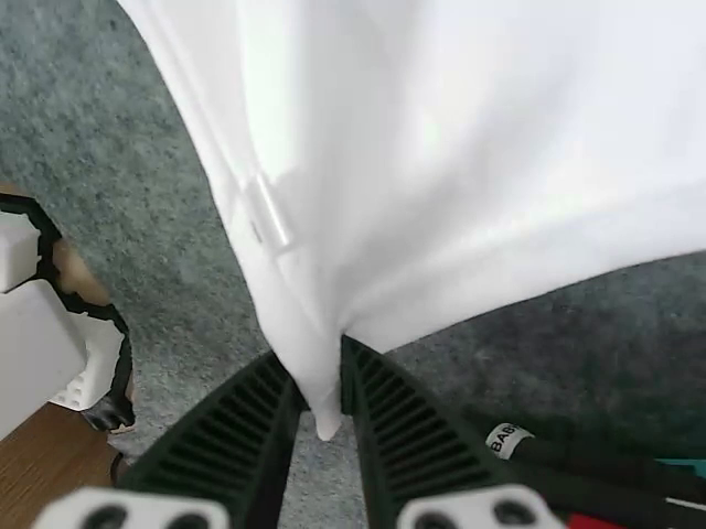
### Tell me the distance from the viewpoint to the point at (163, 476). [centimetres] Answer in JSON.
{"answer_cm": 8.1}

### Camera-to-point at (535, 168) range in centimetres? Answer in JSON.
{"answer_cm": 12.0}

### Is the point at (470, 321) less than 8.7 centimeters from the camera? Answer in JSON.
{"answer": false}

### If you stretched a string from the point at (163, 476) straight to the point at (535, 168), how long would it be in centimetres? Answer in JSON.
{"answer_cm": 10.1}

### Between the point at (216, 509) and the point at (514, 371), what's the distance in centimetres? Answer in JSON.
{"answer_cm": 11.3}

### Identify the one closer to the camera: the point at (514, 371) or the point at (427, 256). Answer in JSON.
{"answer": "point at (427, 256)"}

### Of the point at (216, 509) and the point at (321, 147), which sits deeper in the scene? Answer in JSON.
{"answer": "point at (321, 147)"}

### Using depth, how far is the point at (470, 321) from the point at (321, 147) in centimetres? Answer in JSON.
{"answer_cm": 7.1}

